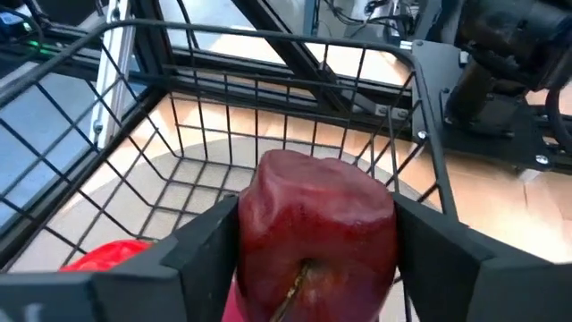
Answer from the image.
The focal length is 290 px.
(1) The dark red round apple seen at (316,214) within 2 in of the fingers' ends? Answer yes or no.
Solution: yes
